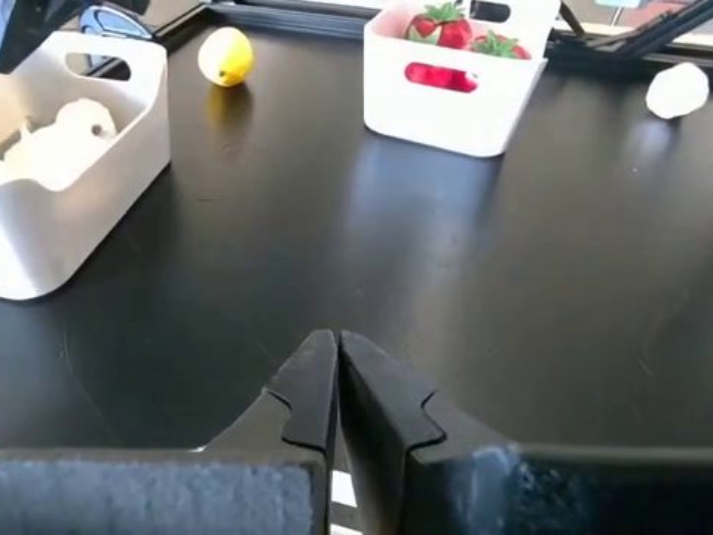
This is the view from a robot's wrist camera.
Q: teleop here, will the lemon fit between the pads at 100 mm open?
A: Yes.
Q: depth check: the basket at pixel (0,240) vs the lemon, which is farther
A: The lemon.
